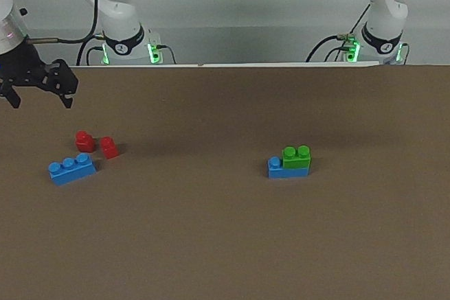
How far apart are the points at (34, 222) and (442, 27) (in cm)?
183.5
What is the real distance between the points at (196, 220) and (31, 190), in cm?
40.0
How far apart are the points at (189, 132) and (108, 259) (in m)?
0.372
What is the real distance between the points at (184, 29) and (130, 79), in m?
0.773
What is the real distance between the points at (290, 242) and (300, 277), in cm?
7.9
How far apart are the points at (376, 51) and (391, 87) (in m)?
0.197
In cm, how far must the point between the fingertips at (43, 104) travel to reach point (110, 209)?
31.0
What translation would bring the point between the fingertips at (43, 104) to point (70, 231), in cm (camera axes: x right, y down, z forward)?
-3.1, 26.4, 17.7
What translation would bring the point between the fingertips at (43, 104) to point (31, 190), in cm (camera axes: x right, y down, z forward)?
-14.9, 17.9, 23.6
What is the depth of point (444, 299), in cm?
85.9
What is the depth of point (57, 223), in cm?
94.3
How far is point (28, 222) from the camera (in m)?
0.944
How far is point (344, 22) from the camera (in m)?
1.912
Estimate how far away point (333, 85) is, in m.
1.209
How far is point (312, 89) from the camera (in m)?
1.201
